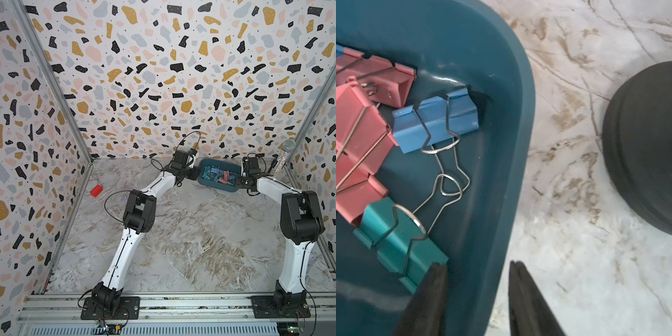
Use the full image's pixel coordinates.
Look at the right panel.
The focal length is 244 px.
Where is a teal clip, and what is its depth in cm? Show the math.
Location: (399, 242)
Opposite edges: (380, 261), (416, 225)
Apparent size = sqrt((416 - 380)**2 + (261 - 225)**2) = 51 px
Actual size ~ 2.7 cm
Distance = focal length * actual size / apparent size = 244 * 2.7 / 51 = 12.9 cm
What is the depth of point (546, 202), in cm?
15.8
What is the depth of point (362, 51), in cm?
16.2
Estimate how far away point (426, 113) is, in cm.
14.7
